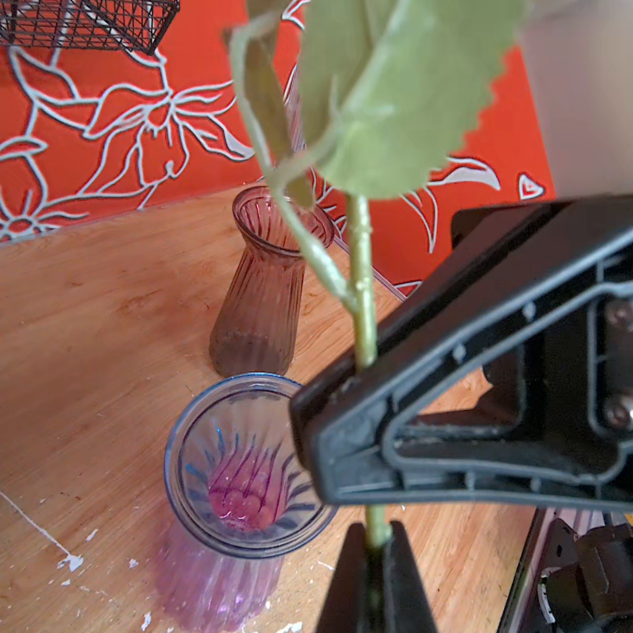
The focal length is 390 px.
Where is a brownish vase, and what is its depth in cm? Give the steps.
Position in the image: (265, 289)
Edge pixels: (232, 280), (301, 289)
Span in the image = √((301 - 232)² + (289 - 280)²) = 70 px
Actual span ≈ 7.5 cm
Depth = focal length × actual span / span in the image = 390 × 7.5 / 70 = 41.8 cm
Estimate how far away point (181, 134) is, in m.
0.62
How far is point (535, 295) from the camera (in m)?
0.08
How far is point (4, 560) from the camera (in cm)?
31.4
